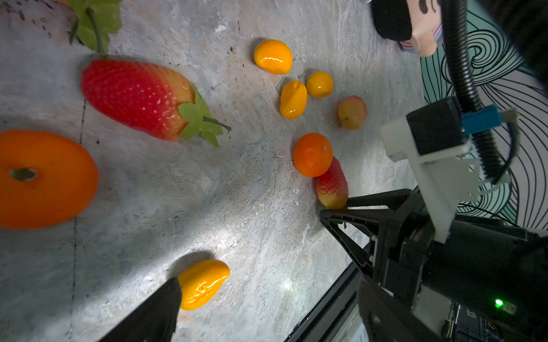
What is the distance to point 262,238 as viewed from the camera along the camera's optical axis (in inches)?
7.21

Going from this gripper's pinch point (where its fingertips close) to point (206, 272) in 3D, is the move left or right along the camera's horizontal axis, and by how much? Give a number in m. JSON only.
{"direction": "left", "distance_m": 0.045}

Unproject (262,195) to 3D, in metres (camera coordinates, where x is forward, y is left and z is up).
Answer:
(0.184, 0.007, -0.018)

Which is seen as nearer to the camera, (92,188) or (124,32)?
(92,188)

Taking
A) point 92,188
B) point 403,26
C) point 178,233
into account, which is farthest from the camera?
point 403,26

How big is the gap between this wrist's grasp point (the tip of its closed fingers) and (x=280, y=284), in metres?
0.116

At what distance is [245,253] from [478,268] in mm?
170

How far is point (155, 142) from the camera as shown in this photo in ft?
0.429

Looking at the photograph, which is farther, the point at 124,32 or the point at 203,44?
the point at 203,44

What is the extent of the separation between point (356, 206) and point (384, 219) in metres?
0.061

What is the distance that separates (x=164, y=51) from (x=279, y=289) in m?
0.217

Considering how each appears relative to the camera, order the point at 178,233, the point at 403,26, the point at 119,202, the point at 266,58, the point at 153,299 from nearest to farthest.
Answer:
the point at 153,299, the point at 119,202, the point at 178,233, the point at 266,58, the point at 403,26

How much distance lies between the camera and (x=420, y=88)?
1.505ft

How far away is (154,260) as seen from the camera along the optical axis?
131 millimetres

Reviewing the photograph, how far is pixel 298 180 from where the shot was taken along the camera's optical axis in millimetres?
212

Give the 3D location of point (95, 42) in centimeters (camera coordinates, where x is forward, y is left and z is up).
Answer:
(10.2, 9.3, 6.6)

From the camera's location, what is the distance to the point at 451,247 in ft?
0.464

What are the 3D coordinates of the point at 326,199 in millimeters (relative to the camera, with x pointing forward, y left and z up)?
(211, -62, -25)

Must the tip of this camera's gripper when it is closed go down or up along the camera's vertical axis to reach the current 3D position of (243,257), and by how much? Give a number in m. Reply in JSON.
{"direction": "down", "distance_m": 0.019}

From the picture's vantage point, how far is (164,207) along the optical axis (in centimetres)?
13.4

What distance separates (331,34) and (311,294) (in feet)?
1.002

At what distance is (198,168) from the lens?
5.82 inches

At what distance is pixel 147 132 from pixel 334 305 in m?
0.273

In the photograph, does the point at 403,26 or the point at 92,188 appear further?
the point at 403,26

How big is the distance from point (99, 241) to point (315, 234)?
19.5 centimetres

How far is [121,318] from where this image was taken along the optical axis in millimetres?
120

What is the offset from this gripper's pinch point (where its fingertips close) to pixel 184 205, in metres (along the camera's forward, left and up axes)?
(0.047, 0.063, 0.029)
